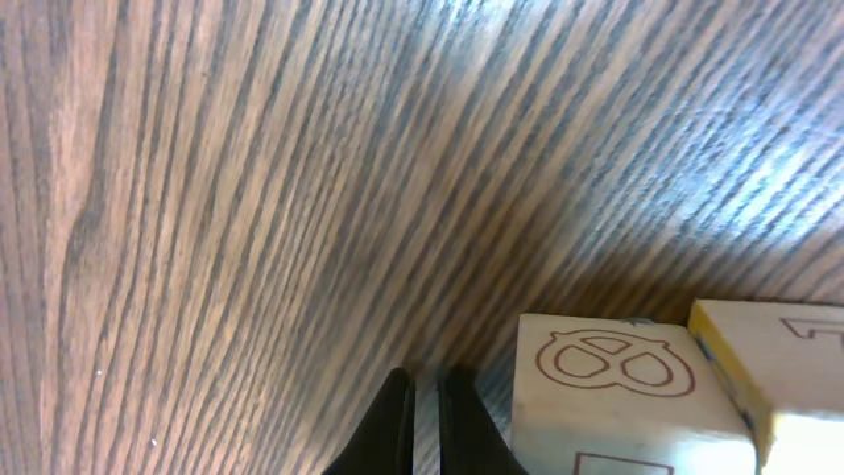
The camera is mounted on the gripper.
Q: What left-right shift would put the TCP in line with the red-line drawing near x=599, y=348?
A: Right 1.2 inches
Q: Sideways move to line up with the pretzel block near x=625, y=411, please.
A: Right 1.1 inches
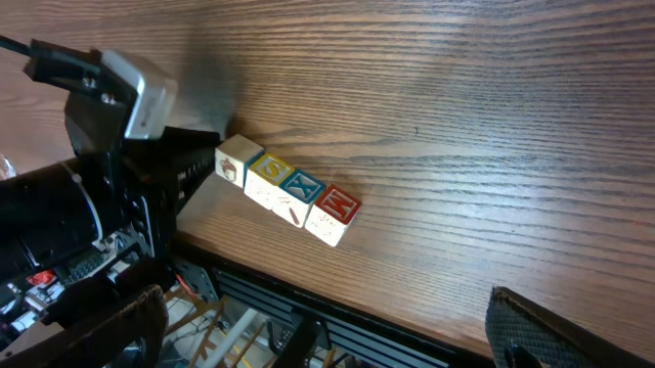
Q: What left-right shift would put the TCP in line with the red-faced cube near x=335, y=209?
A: Right 0.3 inches
